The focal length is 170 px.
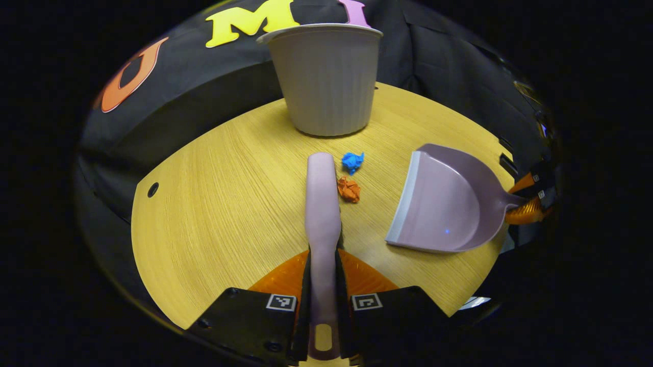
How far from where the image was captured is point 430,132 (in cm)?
29.2

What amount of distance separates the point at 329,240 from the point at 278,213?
86mm

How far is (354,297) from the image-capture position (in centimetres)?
6.9

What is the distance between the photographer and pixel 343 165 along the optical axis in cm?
23.1

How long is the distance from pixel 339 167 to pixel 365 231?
0.108 meters

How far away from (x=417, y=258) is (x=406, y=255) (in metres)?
0.014

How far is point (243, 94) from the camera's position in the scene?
0.362 metres

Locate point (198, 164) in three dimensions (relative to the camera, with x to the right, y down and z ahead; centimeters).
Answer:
(-25.5, -5.1, 25.4)

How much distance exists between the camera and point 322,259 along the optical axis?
0.381 feet

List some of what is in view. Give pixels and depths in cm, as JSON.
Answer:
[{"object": "dustpan", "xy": [445, 201], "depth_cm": 18.4}, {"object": "orange paper ball", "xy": [349, 189], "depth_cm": 19.5}, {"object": "blue paper ball", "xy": [352, 162], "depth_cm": 21.3}, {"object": "wooden tabletop", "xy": [229, 203], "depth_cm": 19.7}]

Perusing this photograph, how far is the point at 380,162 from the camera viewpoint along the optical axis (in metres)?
0.234

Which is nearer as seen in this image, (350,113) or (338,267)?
(338,267)

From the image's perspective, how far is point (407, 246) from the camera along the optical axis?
15.2cm

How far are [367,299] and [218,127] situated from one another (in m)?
0.492

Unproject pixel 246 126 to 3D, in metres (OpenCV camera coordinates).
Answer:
(-0.185, -0.163, 0.327)

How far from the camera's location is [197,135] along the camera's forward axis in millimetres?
340

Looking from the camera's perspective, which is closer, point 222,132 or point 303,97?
point 303,97

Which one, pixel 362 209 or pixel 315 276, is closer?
pixel 315 276
